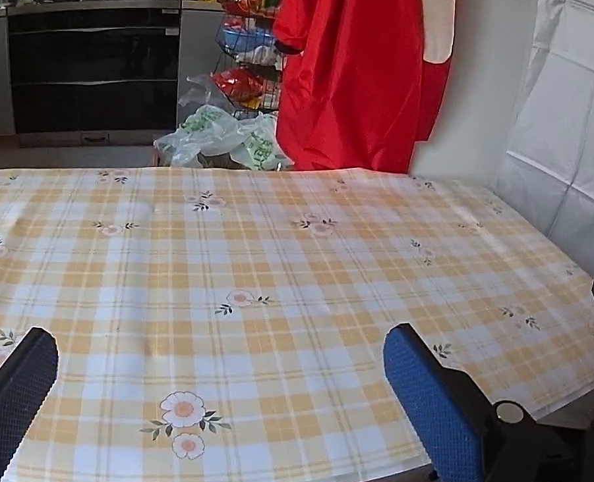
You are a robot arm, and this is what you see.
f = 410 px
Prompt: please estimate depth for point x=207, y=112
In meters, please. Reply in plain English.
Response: Approximately 1.422 metres.

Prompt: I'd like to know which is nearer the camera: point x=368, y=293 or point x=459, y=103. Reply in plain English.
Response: Looks like point x=368, y=293.

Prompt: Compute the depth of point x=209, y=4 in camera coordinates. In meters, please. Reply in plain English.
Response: Looks like 1.705 metres.

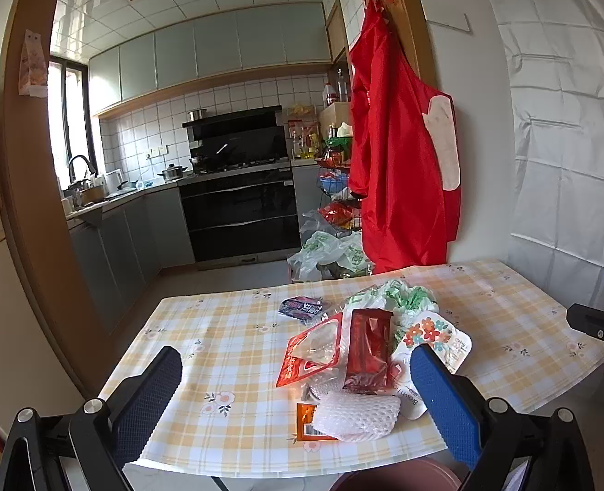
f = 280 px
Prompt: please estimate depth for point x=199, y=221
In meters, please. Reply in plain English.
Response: Approximately 2.177 metres.

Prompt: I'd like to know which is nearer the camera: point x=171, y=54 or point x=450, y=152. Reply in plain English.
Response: Looks like point x=450, y=152.

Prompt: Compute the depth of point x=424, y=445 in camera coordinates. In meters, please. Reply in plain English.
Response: Looks like 0.319 metres.

